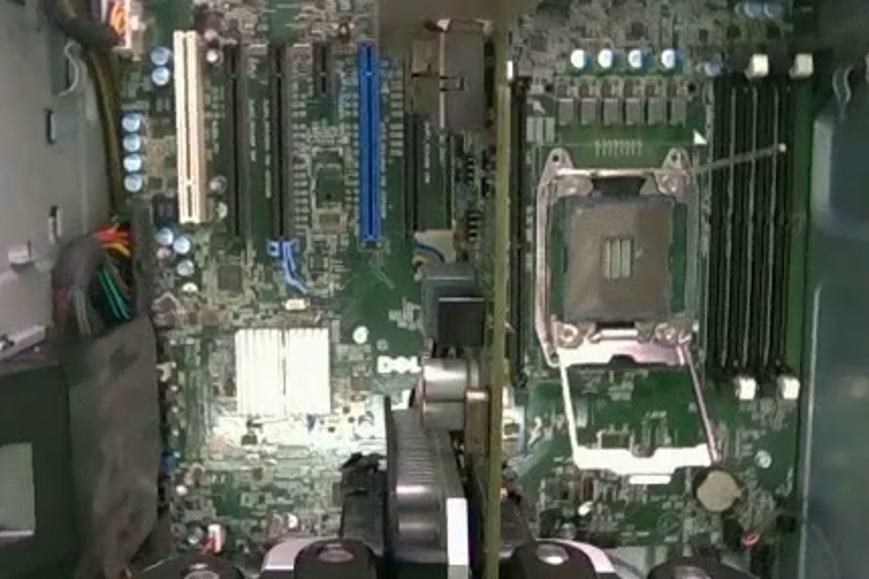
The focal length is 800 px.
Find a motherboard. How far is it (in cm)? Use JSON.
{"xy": [294, 175], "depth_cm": 37.1}
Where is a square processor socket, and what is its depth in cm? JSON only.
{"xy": [618, 235], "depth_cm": 37.3}
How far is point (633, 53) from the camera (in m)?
0.362
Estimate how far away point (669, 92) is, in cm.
36.8
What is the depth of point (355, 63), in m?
0.367
